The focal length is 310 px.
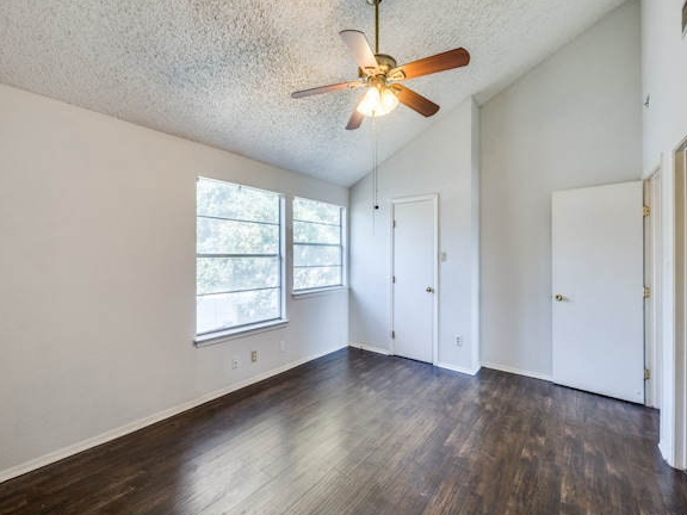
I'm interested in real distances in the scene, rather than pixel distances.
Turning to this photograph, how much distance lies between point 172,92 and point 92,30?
1.91ft

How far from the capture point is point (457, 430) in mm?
2523

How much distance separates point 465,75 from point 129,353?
4059 mm

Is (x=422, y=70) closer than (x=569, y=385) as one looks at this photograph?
Yes

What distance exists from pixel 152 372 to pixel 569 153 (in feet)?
15.2

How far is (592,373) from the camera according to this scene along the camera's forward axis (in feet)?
10.4

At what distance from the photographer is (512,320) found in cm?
375

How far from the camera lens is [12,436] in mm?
1938

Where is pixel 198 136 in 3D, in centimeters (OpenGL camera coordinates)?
(-133, 111, -281)

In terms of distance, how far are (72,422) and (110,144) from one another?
2.04 m

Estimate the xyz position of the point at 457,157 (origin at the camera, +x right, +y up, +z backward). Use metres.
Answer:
(1.35, 1.19, -3.73)

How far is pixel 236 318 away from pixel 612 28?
4.88 meters

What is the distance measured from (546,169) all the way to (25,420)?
5.04 m

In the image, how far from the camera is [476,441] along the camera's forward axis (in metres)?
2.38

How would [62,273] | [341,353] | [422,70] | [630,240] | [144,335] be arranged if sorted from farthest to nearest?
[341,353] → [630,240] → [144,335] → [62,273] → [422,70]

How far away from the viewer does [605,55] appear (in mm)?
3223

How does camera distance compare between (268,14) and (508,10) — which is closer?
(268,14)

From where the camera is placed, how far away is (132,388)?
247 centimetres

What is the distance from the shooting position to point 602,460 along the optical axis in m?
2.16

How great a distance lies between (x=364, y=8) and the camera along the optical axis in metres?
2.22

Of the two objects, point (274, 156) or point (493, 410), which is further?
point (274, 156)

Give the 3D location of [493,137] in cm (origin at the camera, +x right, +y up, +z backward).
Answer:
(183, 147, -385)

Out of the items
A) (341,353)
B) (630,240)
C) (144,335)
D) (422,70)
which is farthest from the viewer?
(341,353)
